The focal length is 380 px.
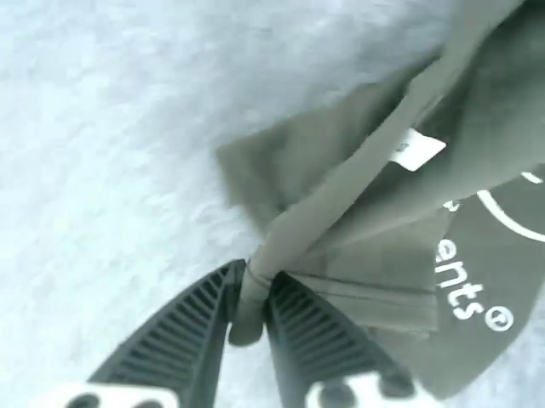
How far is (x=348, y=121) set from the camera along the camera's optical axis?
0.21 meters

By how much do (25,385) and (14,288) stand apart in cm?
6.5

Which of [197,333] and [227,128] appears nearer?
[197,333]

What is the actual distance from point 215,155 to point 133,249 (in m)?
0.08

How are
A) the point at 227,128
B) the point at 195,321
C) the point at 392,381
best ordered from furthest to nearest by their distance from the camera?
the point at 227,128, the point at 195,321, the point at 392,381

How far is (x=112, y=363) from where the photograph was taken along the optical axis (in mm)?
83

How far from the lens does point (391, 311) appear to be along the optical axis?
0.597 feet

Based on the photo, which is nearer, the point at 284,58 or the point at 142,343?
the point at 142,343

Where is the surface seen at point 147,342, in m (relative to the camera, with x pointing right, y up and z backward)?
(-0.029, -0.032, -0.091)

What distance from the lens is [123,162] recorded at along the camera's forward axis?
241 mm

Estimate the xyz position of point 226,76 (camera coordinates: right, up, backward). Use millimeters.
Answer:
(-27, 77, -231)

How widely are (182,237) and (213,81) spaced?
97mm

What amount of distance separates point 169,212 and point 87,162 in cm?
6.2

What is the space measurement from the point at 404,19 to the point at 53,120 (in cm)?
22.2

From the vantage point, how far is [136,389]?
7.4 centimetres

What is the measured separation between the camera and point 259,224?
8.97 inches

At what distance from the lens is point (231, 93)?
23.1cm

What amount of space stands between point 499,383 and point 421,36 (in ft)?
0.65

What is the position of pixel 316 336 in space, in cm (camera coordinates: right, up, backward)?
(1.1, -3.2, -9.5)

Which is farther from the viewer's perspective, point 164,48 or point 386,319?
point 164,48

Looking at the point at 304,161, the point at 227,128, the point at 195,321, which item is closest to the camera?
the point at 195,321

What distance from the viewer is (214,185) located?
234mm

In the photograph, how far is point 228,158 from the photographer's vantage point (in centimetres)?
23.2
